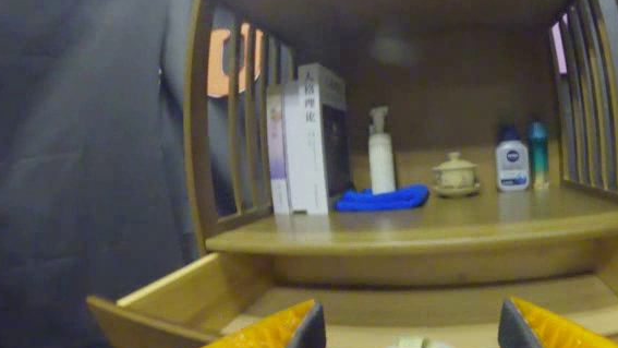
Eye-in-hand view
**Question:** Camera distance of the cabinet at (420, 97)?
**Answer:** About 62.9 cm

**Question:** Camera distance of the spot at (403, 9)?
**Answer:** About 53.3 cm

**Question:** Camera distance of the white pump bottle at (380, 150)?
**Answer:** About 62.0 cm

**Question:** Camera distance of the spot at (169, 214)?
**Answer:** About 127.7 cm

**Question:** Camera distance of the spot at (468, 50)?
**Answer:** About 58.5 cm

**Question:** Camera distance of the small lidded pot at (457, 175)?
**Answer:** About 55.1 cm

